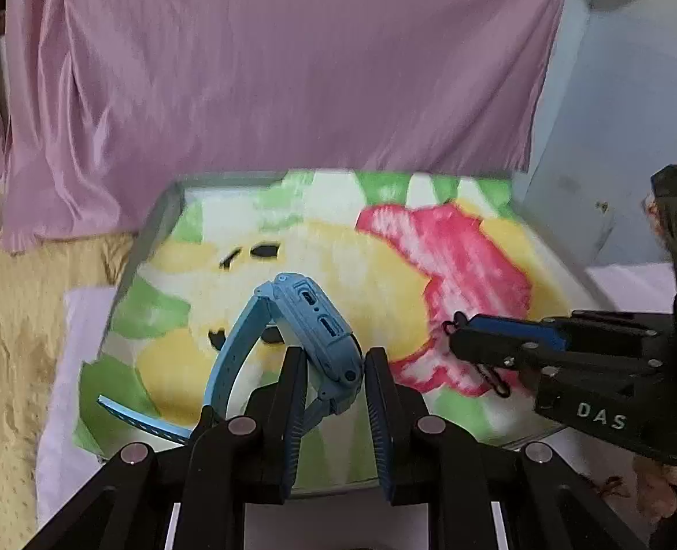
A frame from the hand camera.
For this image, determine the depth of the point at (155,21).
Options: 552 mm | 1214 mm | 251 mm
552 mm
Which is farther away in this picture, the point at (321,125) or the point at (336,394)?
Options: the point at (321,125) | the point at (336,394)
the point at (321,125)
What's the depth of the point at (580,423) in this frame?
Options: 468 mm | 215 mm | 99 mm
99 mm
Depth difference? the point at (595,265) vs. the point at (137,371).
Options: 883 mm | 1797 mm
883 mm
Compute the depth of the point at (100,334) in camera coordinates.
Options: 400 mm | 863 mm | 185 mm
185 mm
